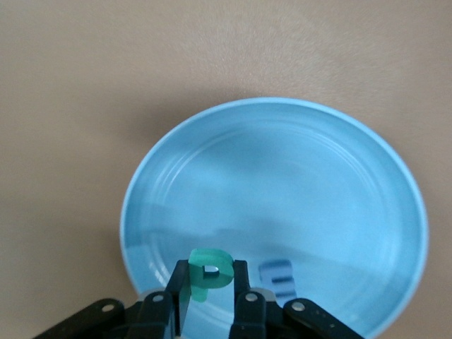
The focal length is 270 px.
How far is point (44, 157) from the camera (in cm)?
19.9
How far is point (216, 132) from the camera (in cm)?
16.9
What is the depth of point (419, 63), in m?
0.162
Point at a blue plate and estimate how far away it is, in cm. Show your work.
Location: (281, 183)
Edge pixels: (132, 179), (427, 237)
Apparent size = sqrt((427 - 132)^2 + (237 - 179)^2) = 301 px
True size ≈ 18.5 cm
Distance from the camera = focal length * true size / apparent size = 270 * 18.5 / 301 = 16.6 cm
